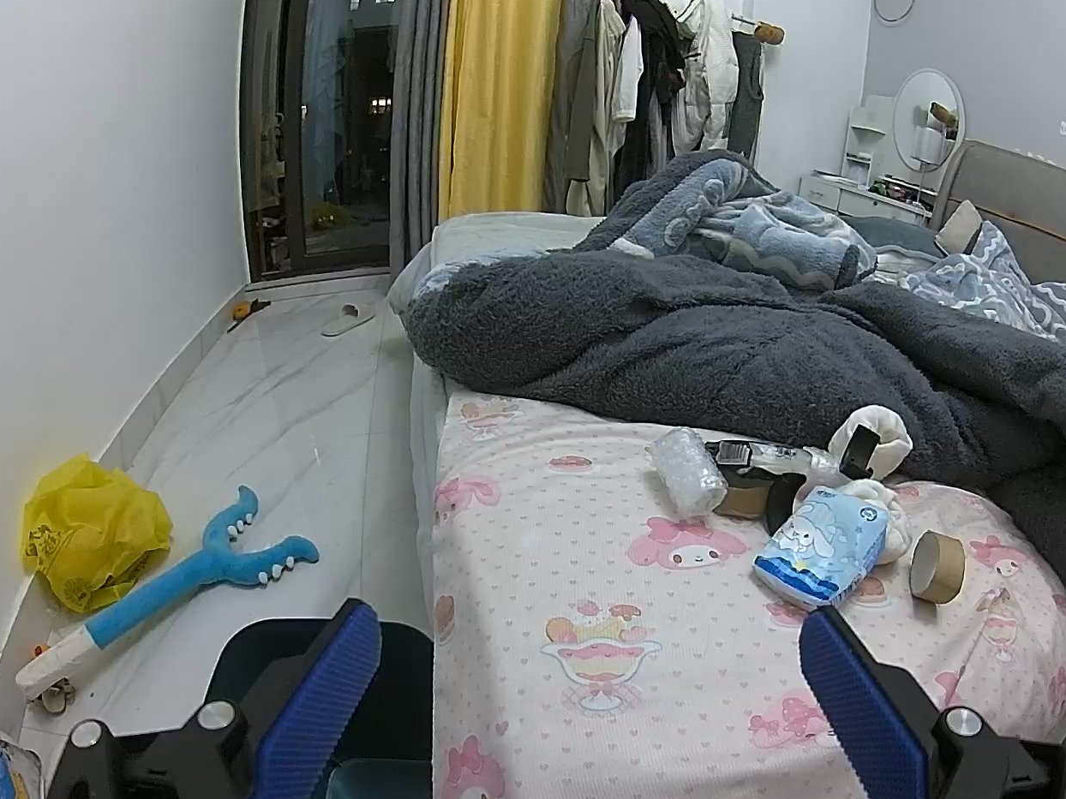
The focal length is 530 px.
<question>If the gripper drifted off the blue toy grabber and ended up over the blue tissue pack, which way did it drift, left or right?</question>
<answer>right</answer>
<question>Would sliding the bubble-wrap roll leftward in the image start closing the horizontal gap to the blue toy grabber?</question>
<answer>yes</answer>
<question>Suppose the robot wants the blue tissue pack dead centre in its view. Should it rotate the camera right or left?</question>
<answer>right</answer>
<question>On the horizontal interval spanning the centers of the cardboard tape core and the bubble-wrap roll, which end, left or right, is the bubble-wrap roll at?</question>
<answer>left</answer>
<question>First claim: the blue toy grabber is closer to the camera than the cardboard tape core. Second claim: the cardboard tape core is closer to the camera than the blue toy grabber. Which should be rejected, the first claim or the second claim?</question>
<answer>the first claim</answer>
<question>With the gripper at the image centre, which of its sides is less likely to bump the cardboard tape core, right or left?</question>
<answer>left</answer>
